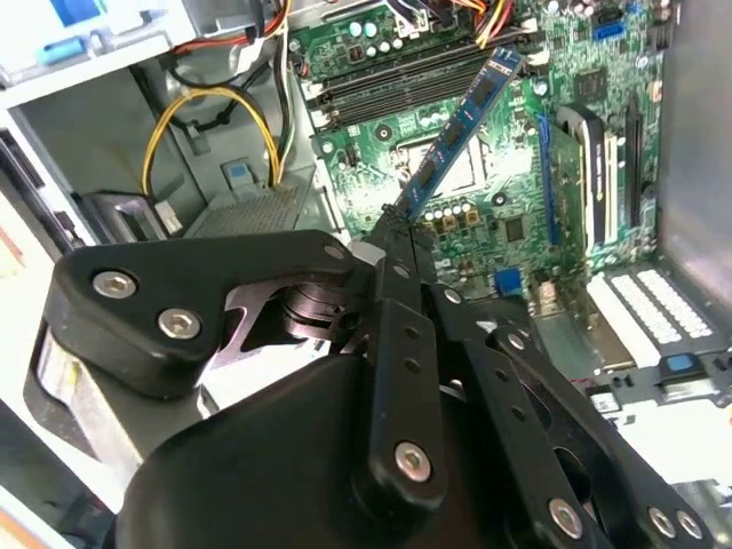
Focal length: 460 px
Query: Is the separation between the stick at (x=458, y=130) and the camera under 30 centimeters?
Result: yes
Query: Let me check the distance from the spot at (x=690, y=278) to the stick at (x=458, y=130). I need it in centimetres.
Result: They're about 28.0 centimeters apart.
Query: Please tell me whether the spot at (x=563, y=217) or the spot at (x=296, y=456) is farther from the camera.
Result: The spot at (x=563, y=217) sits farther back.
Query: So which is further, the spot at (x=690, y=278) or the spot at (x=444, y=152)?
Result: That's the spot at (x=690, y=278).
Query: Depth estimate for the spot at (x=240, y=253), please. I need it in centimetres.
Result: Somewhere near 9.7 centimeters.
Query: Need the closer of the spot at (x=434, y=480) and the spot at (x=358, y=180) to the camera.
Result: The spot at (x=434, y=480) is in front.
